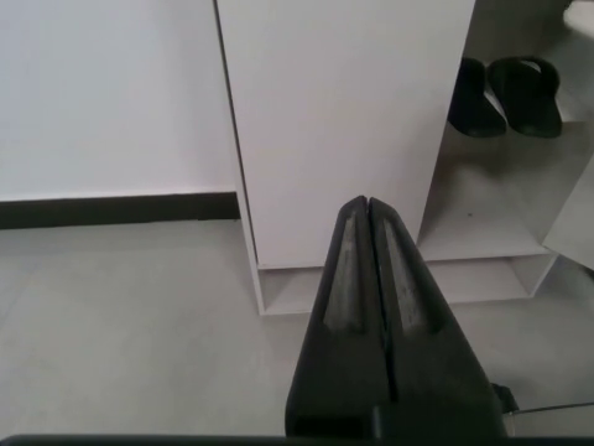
Guess how far point (107, 32) is from the lens. Use centimeters. Just the number.
66.3
What is the distance between the camera and point (488, 243)? Use centimeters. Just the number.
68.9
Would you say point (35, 332) sits under 200 cm away from the camera?
Yes.
what is distance between point (488, 243) and point (35, 332)
Use centimeters. Just the number.
81.2
How far into the scene is point (589, 309), counting from the camera? Use centimeters. Just the number.
76.8
Tell me the distance between the camera and point (552, 258). Use centimeters. Just the number.
67.7
Is point (524, 162) further away from the camera than point (210, 249)?
No.
